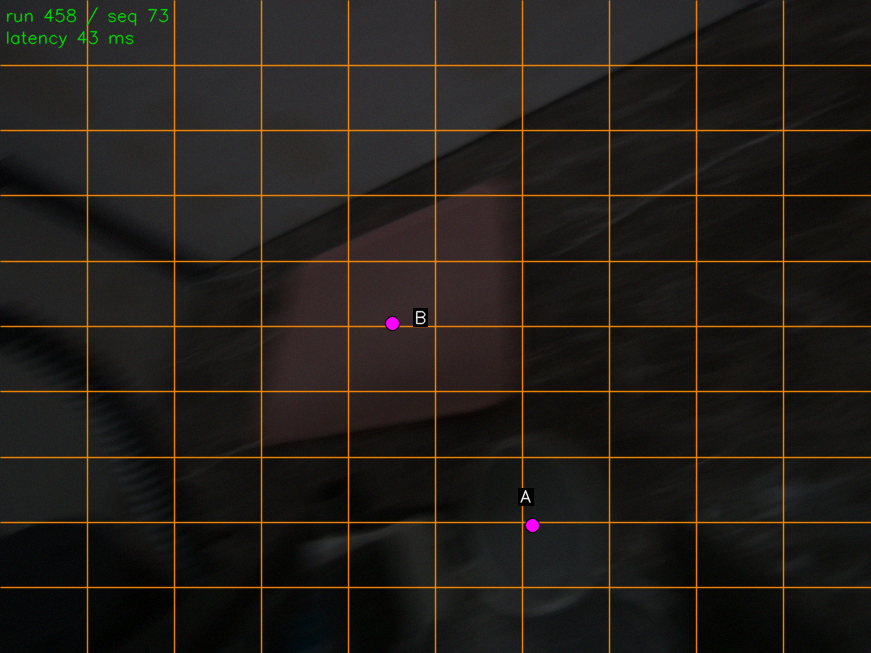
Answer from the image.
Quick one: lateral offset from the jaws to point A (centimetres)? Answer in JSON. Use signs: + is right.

{"right_cm": 2.7}

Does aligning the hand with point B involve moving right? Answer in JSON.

{"estimate": false}

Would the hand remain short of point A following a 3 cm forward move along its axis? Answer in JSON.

{"estimate": true}

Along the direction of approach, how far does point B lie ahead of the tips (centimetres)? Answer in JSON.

{"estimate_cm": 34.1}

